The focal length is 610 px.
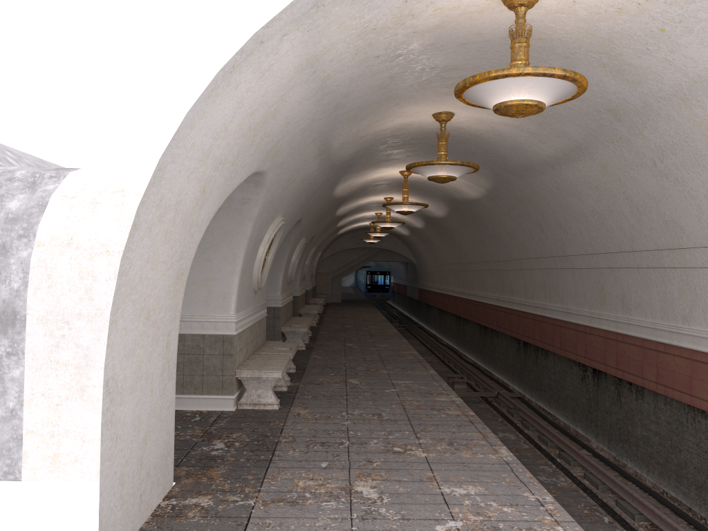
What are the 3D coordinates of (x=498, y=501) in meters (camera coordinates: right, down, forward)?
(1.16, 1.89, 4.92)

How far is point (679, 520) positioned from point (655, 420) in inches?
59.2

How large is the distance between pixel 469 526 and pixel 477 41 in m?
4.21

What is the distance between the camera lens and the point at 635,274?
8650 mm

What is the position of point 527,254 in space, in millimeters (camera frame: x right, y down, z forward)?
(3746, -247, 13260)

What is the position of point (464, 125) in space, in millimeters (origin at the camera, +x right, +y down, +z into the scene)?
(1619, -2056, 9002)

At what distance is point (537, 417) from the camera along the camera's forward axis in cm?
1219

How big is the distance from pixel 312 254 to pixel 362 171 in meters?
9.25

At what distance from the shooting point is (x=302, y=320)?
1596 cm

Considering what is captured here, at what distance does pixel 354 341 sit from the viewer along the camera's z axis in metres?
15.7

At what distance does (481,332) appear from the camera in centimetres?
1877

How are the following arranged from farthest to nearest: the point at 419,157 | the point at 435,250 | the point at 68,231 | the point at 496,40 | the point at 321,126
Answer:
1. the point at 435,250
2. the point at 419,157
3. the point at 321,126
4. the point at 496,40
5. the point at 68,231

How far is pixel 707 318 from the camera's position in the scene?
7032 mm

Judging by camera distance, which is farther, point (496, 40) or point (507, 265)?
point (507, 265)

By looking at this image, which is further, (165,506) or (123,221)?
(123,221)

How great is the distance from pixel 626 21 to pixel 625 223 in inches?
158

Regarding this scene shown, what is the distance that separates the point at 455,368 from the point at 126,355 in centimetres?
1521

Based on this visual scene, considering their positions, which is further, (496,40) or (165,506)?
(496,40)

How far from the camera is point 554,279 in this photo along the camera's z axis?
11991mm

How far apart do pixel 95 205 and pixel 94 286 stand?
0.80m

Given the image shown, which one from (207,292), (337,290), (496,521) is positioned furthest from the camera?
(337,290)

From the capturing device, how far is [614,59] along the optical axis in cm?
562

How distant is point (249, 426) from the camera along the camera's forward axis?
7074mm
